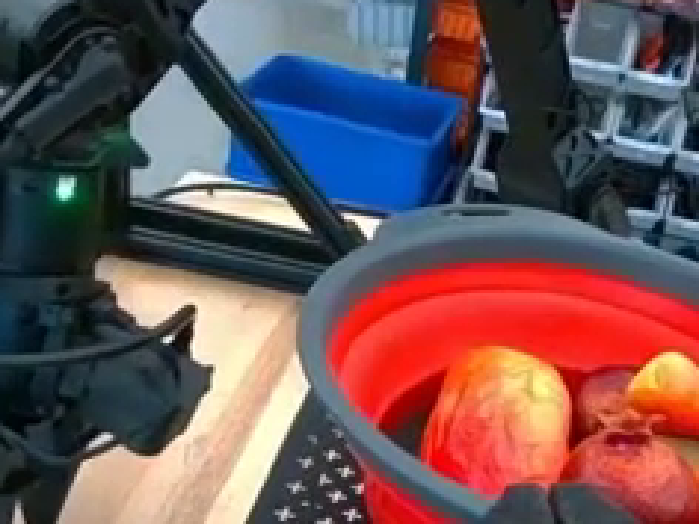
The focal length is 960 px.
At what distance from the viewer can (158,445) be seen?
0.430m

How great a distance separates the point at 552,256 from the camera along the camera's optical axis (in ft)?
1.357

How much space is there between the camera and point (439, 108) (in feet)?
8.533

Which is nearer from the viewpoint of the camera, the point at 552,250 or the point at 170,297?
the point at 552,250

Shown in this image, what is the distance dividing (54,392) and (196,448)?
19.0 centimetres

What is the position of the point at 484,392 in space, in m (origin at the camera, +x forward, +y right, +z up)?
(0.353, 0.051, -0.049)

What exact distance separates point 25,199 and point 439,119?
2.267m

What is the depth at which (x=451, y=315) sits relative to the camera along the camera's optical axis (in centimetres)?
40.3

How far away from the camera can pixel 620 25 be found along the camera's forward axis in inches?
94.68

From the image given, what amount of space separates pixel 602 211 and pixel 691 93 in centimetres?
188.8

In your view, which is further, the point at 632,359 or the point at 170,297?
the point at 170,297

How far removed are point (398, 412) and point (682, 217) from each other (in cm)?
234.7

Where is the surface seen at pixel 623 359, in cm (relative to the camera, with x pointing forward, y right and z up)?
(39.9, 11.8, -4.2)

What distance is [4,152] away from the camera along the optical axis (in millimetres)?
386

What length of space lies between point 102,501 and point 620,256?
12.77 inches

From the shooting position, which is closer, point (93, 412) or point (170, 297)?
point (93, 412)

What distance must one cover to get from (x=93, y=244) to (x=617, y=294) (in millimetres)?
228

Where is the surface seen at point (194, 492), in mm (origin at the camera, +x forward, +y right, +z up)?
(564, -90, -136)

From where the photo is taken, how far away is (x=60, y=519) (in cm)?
53.4

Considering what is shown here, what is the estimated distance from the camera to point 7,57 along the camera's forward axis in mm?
396

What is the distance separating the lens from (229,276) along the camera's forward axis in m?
0.791
